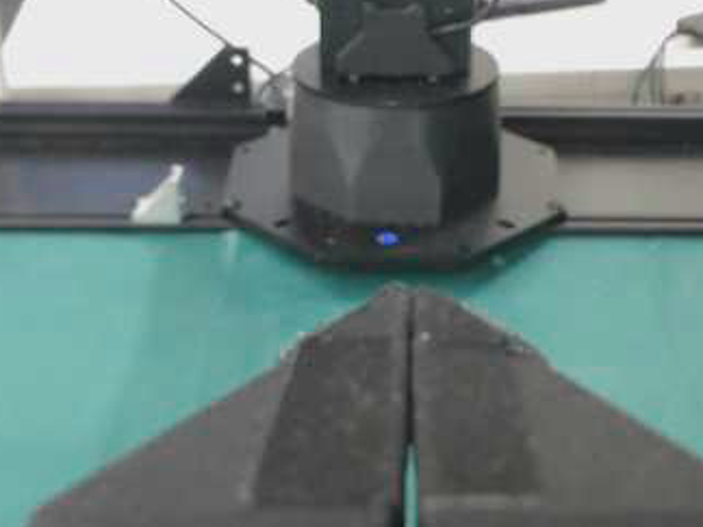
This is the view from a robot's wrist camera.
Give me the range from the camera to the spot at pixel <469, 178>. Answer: Approximately 792 millimetres.
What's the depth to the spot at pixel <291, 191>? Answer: Approximately 830 millimetres.
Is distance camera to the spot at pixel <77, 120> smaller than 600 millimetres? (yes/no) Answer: No.
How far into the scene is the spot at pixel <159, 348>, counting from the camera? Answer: Approximately 712 millimetres.
